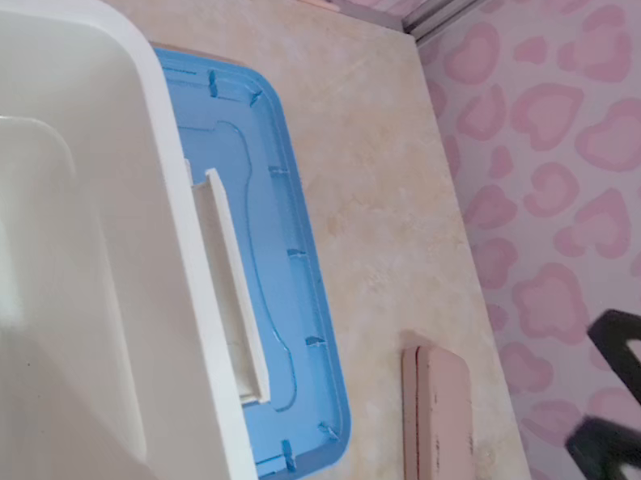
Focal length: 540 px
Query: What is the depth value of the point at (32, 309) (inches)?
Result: Approx. 11.7 in
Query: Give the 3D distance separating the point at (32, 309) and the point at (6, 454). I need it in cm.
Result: Approx. 8.1 cm
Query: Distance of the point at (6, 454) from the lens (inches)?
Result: Approx. 10.9 in
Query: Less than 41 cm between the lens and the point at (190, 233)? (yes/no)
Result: Yes
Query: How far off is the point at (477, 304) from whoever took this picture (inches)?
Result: Approx. 27.9 in
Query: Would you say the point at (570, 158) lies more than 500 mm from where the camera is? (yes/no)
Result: Yes
